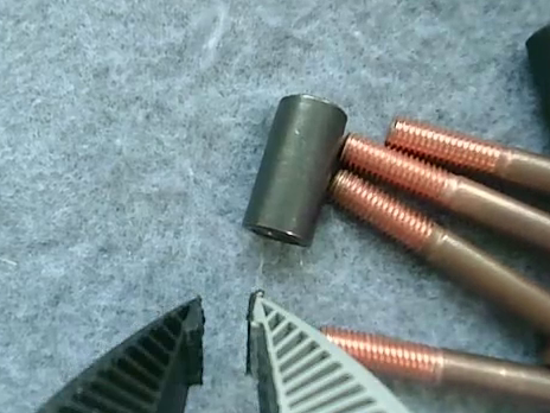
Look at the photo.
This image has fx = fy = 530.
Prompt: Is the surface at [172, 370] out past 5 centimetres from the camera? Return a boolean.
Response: True

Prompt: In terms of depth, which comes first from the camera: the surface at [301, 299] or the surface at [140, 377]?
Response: surface at [140, 377]

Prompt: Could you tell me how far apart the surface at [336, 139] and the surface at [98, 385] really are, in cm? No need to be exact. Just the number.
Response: 8

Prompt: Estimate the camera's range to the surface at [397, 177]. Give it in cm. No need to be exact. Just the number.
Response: 14

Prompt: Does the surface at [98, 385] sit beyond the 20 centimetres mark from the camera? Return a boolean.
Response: False

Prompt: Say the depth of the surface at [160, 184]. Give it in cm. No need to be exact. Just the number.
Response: 14

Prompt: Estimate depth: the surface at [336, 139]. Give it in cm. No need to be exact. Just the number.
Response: 13

